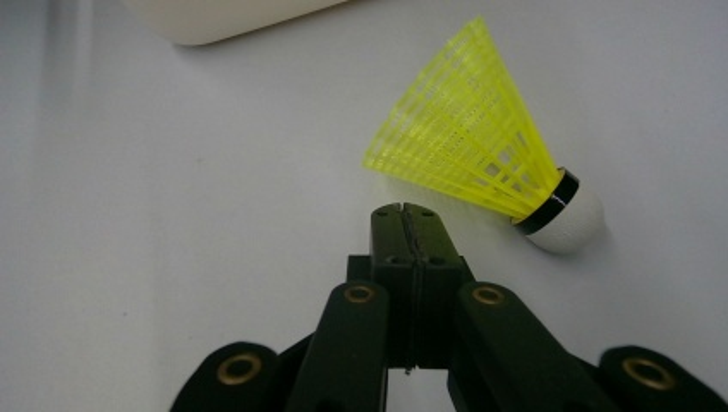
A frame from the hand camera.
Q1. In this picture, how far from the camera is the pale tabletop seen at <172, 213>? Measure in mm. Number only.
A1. 168

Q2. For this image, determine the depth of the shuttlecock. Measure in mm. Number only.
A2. 120

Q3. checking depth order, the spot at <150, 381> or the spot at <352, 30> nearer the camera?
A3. spot at <150, 381>

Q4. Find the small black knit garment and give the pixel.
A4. Small black knit garment not found

